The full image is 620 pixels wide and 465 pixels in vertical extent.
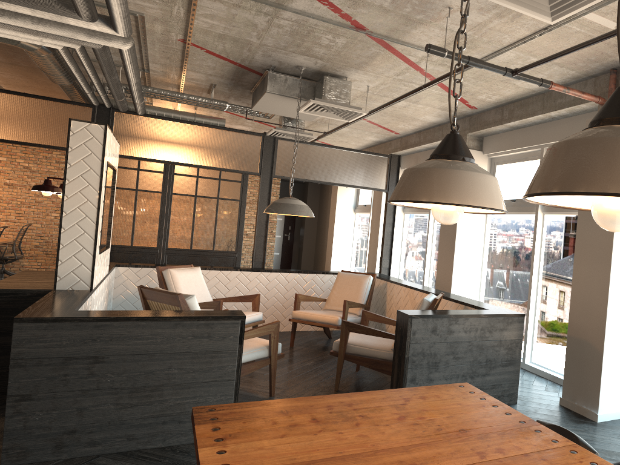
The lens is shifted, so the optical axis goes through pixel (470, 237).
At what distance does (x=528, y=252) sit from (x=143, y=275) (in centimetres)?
461

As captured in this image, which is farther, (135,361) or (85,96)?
(85,96)

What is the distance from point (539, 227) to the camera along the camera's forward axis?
5.93 meters

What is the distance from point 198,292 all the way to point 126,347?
2650 millimetres

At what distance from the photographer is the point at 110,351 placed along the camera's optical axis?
3.00 m

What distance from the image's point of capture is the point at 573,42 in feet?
13.2

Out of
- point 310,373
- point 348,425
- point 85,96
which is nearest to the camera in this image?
point 348,425

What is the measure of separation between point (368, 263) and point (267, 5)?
6106 mm

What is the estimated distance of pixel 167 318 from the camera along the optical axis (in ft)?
10.3

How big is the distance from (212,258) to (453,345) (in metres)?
5.45

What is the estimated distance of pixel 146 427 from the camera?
3.11m

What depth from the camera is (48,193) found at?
3941mm

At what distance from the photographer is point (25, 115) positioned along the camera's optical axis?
19.5ft

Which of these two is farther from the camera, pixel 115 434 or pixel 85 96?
pixel 85 96

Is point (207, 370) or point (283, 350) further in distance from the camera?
point (283, 350)

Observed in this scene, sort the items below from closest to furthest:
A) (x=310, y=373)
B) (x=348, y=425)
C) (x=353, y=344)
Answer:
(x=348, y=425) → (x=353, y=344) → (x=310, y=373)

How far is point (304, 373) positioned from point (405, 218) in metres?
4.71

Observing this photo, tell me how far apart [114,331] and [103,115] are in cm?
463

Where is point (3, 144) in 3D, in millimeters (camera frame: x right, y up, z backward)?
(-8697, 1739, -9398)

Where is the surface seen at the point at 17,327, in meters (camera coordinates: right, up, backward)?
(-2.49, -0.50, -2.77)

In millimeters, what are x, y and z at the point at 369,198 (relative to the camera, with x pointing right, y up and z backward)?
(-2237, 858, -11176)

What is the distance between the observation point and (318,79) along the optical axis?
18.4 feet

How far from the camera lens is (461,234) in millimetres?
6769
